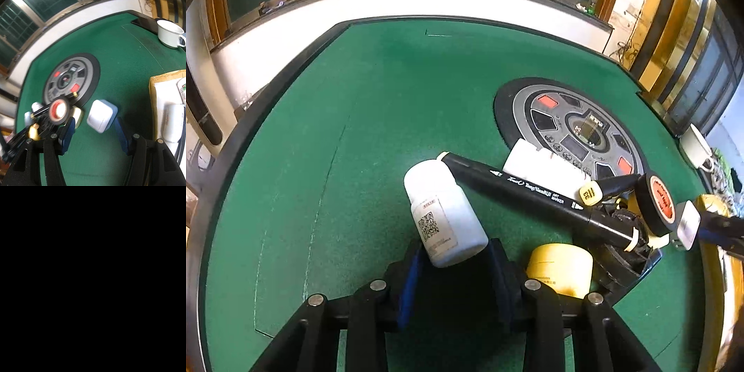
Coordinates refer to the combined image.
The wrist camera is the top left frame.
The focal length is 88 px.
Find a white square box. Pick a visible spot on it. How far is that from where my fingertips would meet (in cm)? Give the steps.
Where the fingertips would meet: pixel (94, 121), depth ≈ 12.9 cm
White square box: pixel (101, 115), depth ≈ 13.4 cm
Forward = object depth - fingertip depth = 13.4 - 12.9 = 0.5 cm
Right of the fingertips ≈ 1.2 cm
Down from the fingertips ≈ -0.7 cm
Distance = sqrt(forward^2 + right^2 + down^2) = sqrt(0.5^2 + 1.2^2 + (-0.7)^2) = 1.5 cm
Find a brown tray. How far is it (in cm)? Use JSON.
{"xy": [153, 88], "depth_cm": 11.6}
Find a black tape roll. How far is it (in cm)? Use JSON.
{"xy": [58, 111], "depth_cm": 17.1}
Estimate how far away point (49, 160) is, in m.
0.045
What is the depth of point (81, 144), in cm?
16.3
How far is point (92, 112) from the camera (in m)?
0.143
